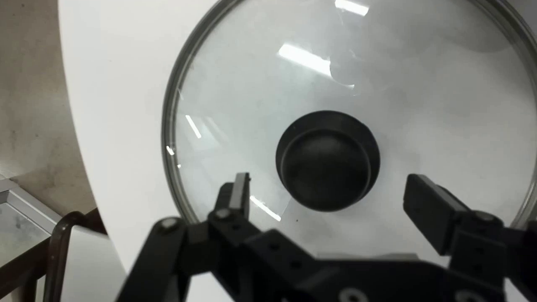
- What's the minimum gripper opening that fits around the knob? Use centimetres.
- 5.7 cm
